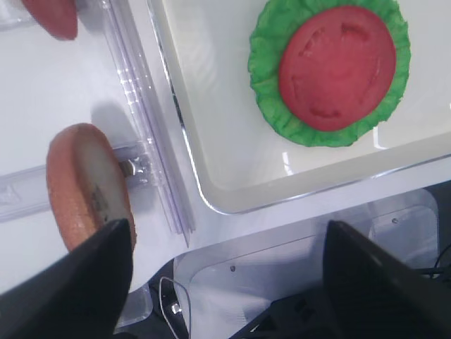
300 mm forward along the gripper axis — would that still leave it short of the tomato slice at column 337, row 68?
No

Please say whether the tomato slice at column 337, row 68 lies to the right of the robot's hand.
Yes

